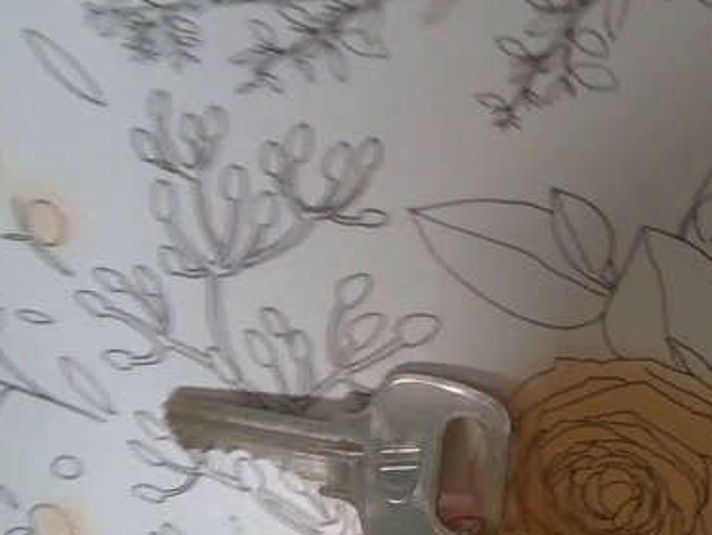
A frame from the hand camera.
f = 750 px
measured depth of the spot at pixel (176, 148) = 10.3 centimetres
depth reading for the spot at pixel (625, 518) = 9.2 centimetres
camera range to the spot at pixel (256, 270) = 10.3 centimetres
